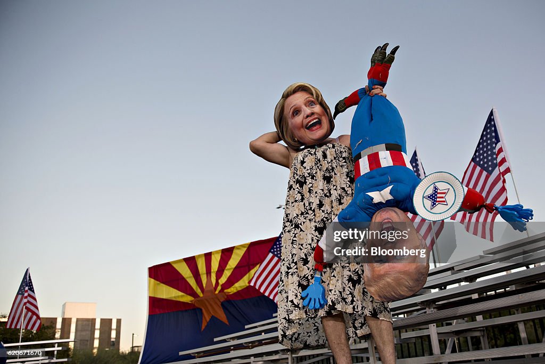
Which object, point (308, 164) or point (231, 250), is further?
point (231, 250)

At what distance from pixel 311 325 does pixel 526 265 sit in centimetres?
170

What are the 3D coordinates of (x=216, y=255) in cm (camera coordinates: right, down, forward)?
(-113, 147, 906)

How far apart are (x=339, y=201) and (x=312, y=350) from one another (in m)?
2.15

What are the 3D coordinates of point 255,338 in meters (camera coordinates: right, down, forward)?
(-0.22, 1.96, 5.64)

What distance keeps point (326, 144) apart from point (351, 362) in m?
1.33

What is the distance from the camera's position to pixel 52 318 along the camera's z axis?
1242 inches

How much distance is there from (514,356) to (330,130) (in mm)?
3119

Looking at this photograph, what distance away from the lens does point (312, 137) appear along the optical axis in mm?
2877

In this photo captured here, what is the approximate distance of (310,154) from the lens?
2.91 m

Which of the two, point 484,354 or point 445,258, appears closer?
point 484,354

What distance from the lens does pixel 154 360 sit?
862cm

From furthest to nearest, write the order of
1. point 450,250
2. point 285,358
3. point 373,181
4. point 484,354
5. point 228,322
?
point 228,322 > point 285,358 > point 450,250 > point 484,354 > point 373,181

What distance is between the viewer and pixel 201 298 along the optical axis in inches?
352

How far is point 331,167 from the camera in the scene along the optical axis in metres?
2.83

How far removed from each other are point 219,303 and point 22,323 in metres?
4.60

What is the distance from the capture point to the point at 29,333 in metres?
16.1

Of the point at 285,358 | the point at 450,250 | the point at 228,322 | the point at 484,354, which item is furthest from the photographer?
the point at 228,322

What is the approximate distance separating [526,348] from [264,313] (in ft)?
20.8

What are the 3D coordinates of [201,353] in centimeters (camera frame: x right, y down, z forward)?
(-122, 295, 777)

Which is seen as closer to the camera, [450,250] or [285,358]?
[450,250]

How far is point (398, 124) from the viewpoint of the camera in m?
2.39

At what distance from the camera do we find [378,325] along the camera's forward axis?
2340mm
